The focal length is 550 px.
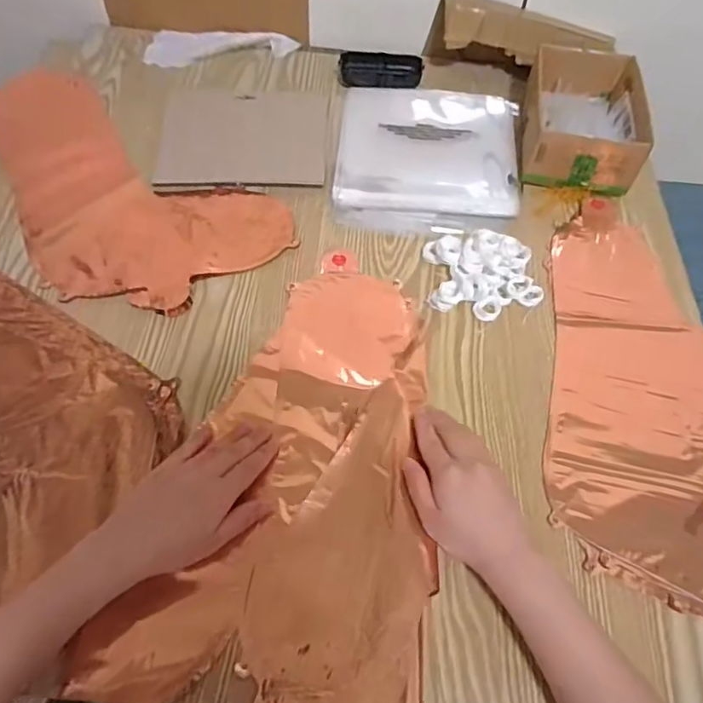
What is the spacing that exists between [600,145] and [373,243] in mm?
273

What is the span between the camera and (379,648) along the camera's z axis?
0.388 metres

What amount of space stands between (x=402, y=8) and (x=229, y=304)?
1.651 ft

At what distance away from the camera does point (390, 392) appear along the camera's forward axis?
1.610 feet

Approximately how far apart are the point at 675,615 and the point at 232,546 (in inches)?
13.48

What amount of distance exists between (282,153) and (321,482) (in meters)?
0.415

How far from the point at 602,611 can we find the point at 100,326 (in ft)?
1.656

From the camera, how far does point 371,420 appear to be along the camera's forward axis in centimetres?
47.7

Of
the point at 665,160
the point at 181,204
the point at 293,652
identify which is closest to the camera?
the point at 293,652

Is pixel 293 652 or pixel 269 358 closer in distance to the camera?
pixel 293 652

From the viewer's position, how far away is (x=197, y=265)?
57.1 cm

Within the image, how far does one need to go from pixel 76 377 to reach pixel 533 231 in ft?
1.629

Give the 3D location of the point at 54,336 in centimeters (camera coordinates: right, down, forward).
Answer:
(-28.5, -1.5, 53.7)

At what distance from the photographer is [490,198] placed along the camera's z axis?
0.628 m

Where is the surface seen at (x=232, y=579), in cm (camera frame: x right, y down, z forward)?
(-9.0, 17.3, 41.7)

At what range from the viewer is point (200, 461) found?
1.436 ft

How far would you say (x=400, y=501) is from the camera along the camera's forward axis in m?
0.438

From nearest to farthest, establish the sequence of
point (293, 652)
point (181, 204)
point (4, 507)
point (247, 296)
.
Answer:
1. point (293, 652)
2. point (4, 507)
3. point (247, 296)
4. point (181, 204)

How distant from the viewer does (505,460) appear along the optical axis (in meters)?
0.474

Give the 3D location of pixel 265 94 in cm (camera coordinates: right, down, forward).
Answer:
(-11.4, -34.4, 74.4)

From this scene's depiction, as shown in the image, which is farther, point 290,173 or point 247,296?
point 290,173

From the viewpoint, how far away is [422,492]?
42.0 centimetres

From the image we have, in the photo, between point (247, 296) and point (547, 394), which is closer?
point (547, 394)
